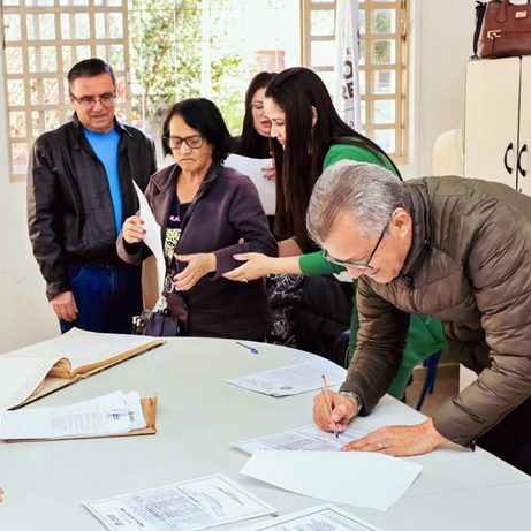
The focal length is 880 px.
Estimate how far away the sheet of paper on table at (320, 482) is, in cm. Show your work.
Edges: (248, 459), (409, 487)
Real size ≈ 29.9 cm
Size in the image = √((409 − 248)² + (487 − 459)²) = 163 px
Depth = focal length × real size ÷ size in the image = 880 × 29.9 ÷ 163 = 161.4 cm
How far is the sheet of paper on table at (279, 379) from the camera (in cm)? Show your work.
Edges: (235, 386), (344, 369)
Real size ≈ 28.1 cm
Size in the image = √((344 − 235)² + (386 − 369)²) = 110 px
Depth = focal length × real size ÷ size in the image = 880 × 28.1 ÷ 110 = 224.8 cm
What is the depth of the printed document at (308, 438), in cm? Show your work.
Edges: (236, 442), (359, 437)
Real size ≈ 25.3 cm
Size in the image = √((359 − 236)² + (442 − 437)²) = 123 px
Depth = focal length × real size ÷ size in the image = 880 × 25.3 ÷ 123 = 181.0 cm
